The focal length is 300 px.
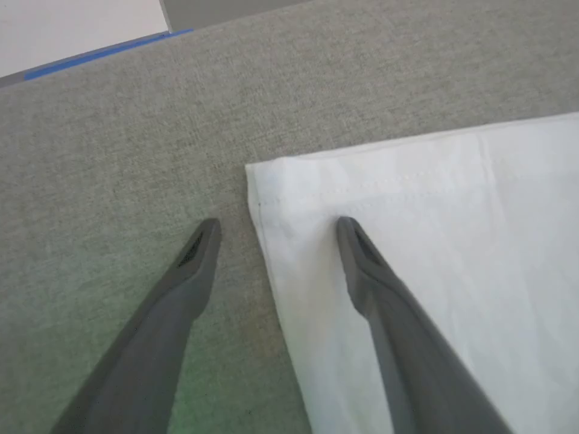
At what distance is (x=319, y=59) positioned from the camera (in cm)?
12.1

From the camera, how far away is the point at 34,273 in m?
0.099

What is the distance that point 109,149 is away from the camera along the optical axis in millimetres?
106

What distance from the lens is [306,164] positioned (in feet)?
0.355

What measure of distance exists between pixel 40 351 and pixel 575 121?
8.99 inches

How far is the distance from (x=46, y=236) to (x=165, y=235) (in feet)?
0.143

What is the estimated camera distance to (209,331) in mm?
107

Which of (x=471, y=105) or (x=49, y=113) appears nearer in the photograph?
(x=49, y=113)

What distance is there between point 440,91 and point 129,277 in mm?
141

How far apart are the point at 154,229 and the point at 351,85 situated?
9.6 cm

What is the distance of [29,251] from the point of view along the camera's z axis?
9.9cm

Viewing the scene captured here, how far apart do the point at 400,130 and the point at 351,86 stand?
0.027 m

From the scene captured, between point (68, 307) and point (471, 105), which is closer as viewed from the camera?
point (68, 307)

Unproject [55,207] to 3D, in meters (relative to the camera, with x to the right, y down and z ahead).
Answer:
(-0.086, -0.003, 0.102)

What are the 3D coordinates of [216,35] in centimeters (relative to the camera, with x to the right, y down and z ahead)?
(-2.9, -7.3, 11.4)

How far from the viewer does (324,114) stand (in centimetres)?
11.9

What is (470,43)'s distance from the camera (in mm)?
130

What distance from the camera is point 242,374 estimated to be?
0.107 m

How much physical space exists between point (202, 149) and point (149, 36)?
0.196ft

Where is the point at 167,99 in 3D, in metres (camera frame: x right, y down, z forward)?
(-0.047, -0.046, 0.110)
